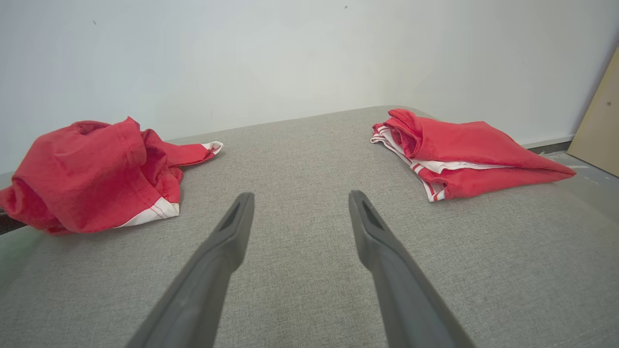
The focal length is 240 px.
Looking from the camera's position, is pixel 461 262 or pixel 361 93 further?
pixel 361 93

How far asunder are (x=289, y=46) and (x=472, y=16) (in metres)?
0.48

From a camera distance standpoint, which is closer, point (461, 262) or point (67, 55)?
point (461, 262)

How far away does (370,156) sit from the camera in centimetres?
32.1

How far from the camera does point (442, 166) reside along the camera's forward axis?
254mm

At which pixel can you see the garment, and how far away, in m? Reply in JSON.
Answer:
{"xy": [87, 174], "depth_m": 0.209}

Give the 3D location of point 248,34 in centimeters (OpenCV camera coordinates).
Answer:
(-14.7, -37.4, 55.2)

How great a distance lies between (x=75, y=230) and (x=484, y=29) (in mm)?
927

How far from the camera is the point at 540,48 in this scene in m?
0.66

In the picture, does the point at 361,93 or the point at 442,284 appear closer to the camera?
the point at 442,284

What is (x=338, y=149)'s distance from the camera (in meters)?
0.34

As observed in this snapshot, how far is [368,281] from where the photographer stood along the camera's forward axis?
188 millimetres

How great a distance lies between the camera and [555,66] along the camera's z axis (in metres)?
0.70

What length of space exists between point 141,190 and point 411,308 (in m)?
0.28

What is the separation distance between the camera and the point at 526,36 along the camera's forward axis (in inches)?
25.07

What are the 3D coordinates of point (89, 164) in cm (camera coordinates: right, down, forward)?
(-20.4, -2.6, 21.1)

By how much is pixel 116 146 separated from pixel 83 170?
0.04m

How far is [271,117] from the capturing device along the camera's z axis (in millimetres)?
657
